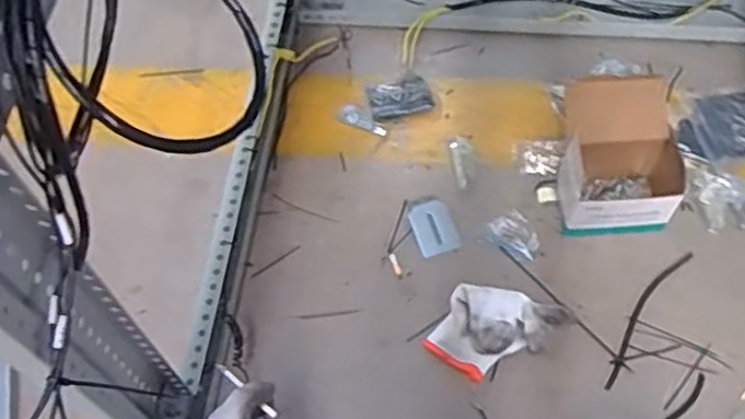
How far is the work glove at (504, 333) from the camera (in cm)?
88.5
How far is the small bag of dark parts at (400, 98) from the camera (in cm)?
106.0
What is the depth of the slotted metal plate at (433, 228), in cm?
96.6
